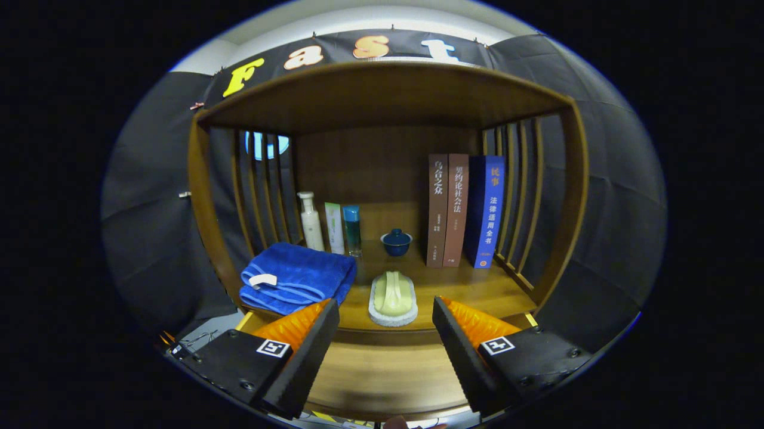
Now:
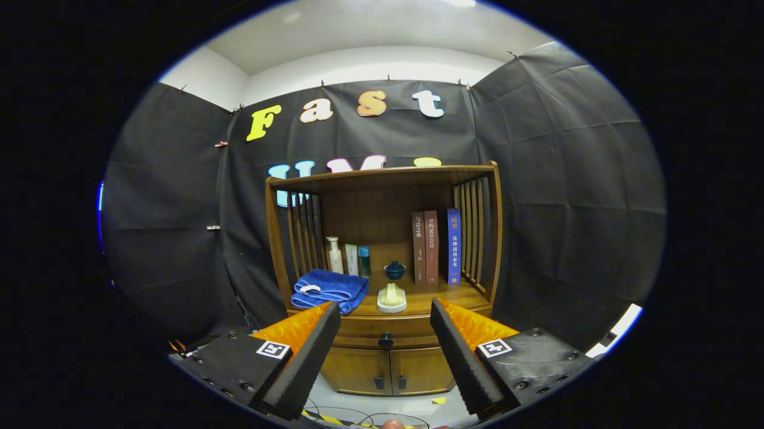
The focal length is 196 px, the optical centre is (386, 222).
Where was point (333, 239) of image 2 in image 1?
[306, 196]
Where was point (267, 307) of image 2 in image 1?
hidden
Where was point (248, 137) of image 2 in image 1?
[225, 92]
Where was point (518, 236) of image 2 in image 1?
[545, 207]
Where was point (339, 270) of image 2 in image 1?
[315, 242]
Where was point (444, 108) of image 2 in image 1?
[460, 58]
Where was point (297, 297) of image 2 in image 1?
[246, 293]
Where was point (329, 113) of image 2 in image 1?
[319, 57]
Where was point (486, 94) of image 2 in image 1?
[507, 53]
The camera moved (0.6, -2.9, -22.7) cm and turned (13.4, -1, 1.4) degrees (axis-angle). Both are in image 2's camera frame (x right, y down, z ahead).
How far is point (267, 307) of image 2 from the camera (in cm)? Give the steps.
In image 1: hidden, so can't triangulate
Estimated depth ~ 110.5 cm
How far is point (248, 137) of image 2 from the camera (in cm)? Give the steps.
In image 1: (225, 92)
Lens distortion: too large to triangulate
Estimated depth ~ 101.8 cm
